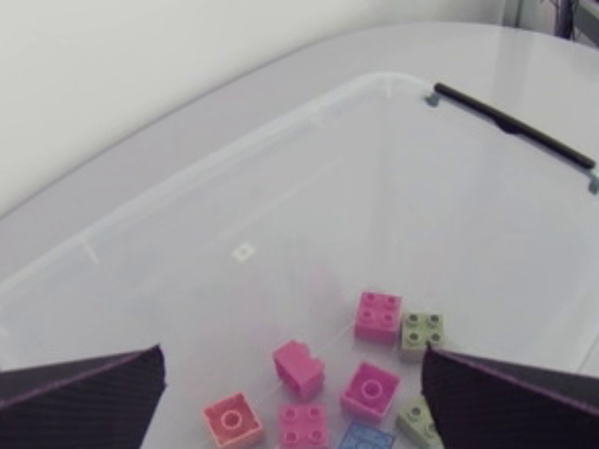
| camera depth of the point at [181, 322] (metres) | 0.25 |
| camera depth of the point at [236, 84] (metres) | 0.64 |
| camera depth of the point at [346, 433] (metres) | 0.27 |
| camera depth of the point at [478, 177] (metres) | 0.26 |
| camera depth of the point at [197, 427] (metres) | 0.30 |
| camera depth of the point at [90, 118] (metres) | 0.52 |
